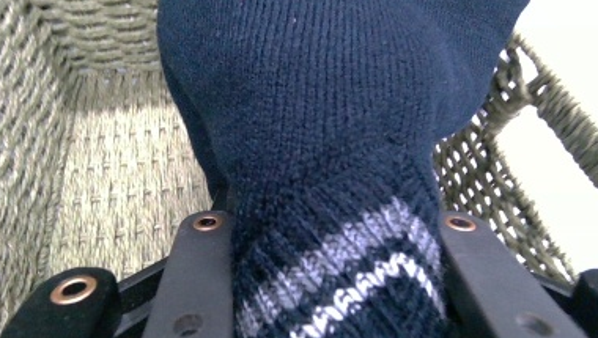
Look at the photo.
(1) Along the viewing direction, how far away is the knitted garment near [334, 96]? Roughly is fine.
Solution: Roughly 0.07 m.
(2) Please give distance of the knitted garment near [334, 96] from pixel [387, 274]. Roughly is fine.
Solution: Roughly 0.04 m.
(3) Find the distance between pixel [430, 266] and the camera. Roughly is fine.
Solution: Roughly 0.07 m.
(4) Looking at this photo, what's the depth of pixel [378, 266]? Roughly is fine.
Solution: Roughly 0.06 m.
(5) Where along the depth axis is pixel [468, 128], counting from the camera? Roughly is fine.
Solution: Roughly 0.20 m.
(6) What distance separates pixel [156, 106] from pixel [468, 128]? Roughly is fine.
Solution: Roughly 0.22 m.
(7) What depth does the camera see pixel [387, 274] at? Roughly is fine.
Solution: Roughly 0.06 m.
(8) Which has the larger distance to the camera, pixel [362, 187] or pixel [557, 238]?
Solution: Pixel [557, 238].
